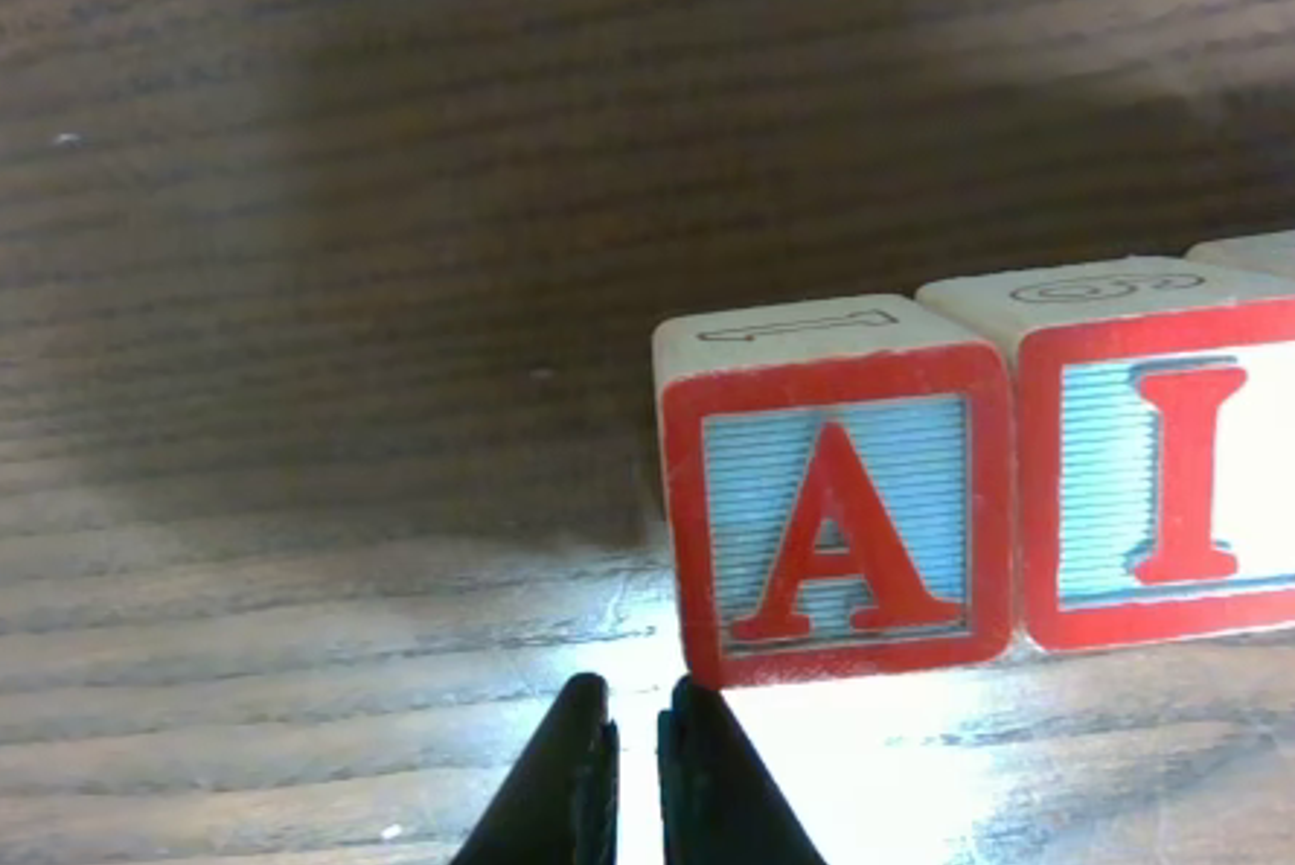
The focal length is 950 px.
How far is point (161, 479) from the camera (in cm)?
11.3
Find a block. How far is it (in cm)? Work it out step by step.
Pixel: (833, 403)
Edges: (668, 502), (1008, 473)
Span in the image = sqrt((1008 - 668)**2 + (502 - 473)**2) = 341 px
True span ~ 2.9 cm
Depth = focal length * true span / span in the image = 950 * 2.9 / 341 = 8.1 cm
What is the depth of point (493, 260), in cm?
10.7
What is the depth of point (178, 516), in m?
0.11
